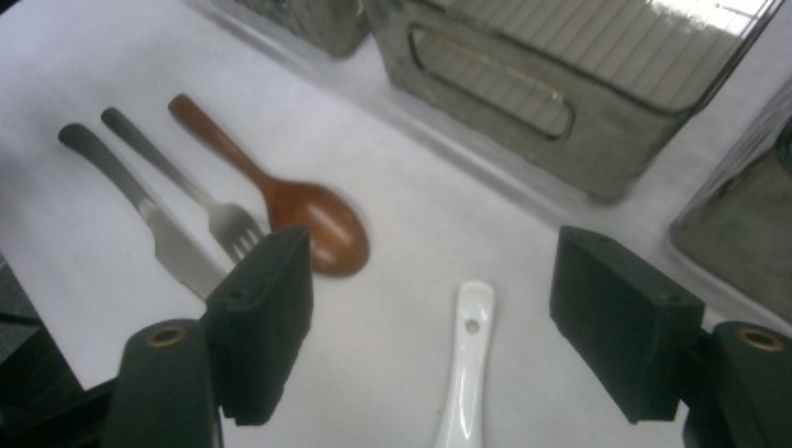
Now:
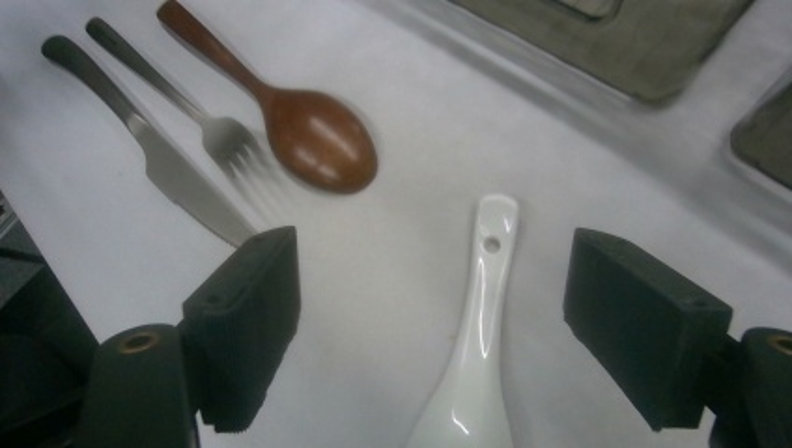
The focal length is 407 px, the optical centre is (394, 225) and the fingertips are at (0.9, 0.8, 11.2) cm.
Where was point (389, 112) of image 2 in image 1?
[379, 202]
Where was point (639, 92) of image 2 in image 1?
[594, 190]
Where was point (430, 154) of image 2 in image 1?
[416, 241]
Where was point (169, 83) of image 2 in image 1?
[178, 170]
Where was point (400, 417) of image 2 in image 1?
out of view
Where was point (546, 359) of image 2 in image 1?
[521, 433]
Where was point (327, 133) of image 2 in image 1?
[324, 220]
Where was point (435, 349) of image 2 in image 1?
[424, 423]
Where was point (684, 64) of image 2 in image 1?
[630, 168]
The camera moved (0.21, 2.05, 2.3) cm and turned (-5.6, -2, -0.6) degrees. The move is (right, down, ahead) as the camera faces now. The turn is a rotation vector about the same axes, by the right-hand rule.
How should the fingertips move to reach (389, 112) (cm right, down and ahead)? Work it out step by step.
In image 1: (379, 202)
Lens distortion: small
Corrected for the turn = (379, 202) rotated by (5.6, 2, 0.6) degrees = (394, 162)
Disparity in y = 162 - 112 = 50 px
Pixels from centre = 162 - 225 = -63 px
Depth = (focal length * move down - pixels from centre * move ahead) / disparity = (407 * 2.05 - (-63) * 2.3) / 50 = (834.35 - (-144.9)) / 50 = 979.25 / 50 = 19.6 cm
Right of the camera = (x - centre x) * depth / focal length = (389 - 394) * 19.6 / 407 = -0.2 cm
Down from the camera = (y - centre y) * depth / focal length = (112 - 225) * 19.6 / 407 = -5.4 cm
Offset = (right, down, depth) - fingertips = (-0.2, -5.4, 19.6) - (0.9, 0.8, 11.2) = (-1.1, -6.2, 8.4) cm
Between the fingers? no
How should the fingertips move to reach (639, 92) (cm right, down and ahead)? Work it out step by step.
In image 1: (594, 190)
Lens distortion: small
Corrected for the turn = (594, 190) rotated by (5.6, 2, 0.6) degrees = (615, 151)
Disparity in y = 151 - 92 = 59 px
Pixels from centre = 151 - 225 = -74 px
Depth = (focal length * move down - pixels from centre * move ahead) / disparity = (407 * 2.05 - (-74) * 2.3) / 59 = (834.35 - (-170.2)) / 59 = 1004.55 / 59 = 17.0 cm
Right of the camera = (x - centre x) * depth / focal length = (639 - 394) * 17.0 / 407 = 10.2 cm
Down from the camera = (y - centre y) * depth / focal length = (92 - 225) * 17.0 / 407 = -5.6 cm
Offset = (right, down, depth) - fingertips = (10.2, -5.6, 17.0) - (0.9, 0.8, 11.2) = (9.3, -6.4, 5.8) cm
Between the fingers? no
